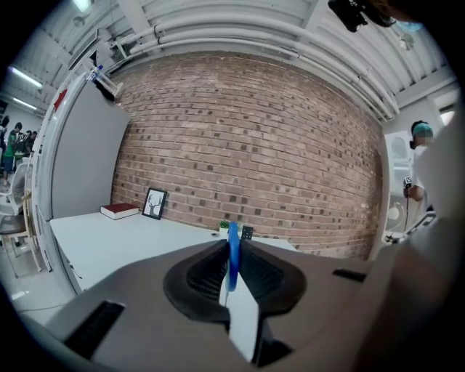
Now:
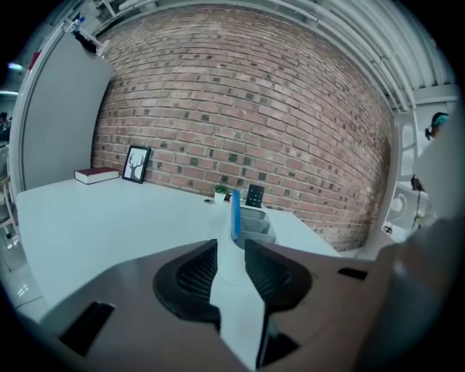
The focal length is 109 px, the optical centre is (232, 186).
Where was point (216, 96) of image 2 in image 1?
[217, 150]
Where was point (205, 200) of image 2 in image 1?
[212, 234]
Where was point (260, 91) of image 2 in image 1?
[252, 142]
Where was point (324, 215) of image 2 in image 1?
[319, 238]
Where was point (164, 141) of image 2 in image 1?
[178, 186]
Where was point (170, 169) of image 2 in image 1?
[183, 208]
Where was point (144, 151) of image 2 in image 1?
[162, 193]
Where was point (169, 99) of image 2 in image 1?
[180, 151]
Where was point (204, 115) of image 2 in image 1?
[209, 166]
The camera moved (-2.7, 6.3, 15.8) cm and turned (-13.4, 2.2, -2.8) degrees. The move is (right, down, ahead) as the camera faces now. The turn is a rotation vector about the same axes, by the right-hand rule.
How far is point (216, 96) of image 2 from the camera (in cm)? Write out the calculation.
Match in image 1: (217, 150)
Lens distortion: too large to triangulate
Estimated depth: about 48.6 cm
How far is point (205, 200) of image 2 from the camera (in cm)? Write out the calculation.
Match in image 1: (212, 234)
Lens distortion: small
With the camera's turn undone = (212, 234) rotated by (13.4, -2.2, 2.8) degrees = (208, 205)
Disparity in y = 205 - 200 = 5 px, too small to triangulate
Estimated depth: about 51.5 cm
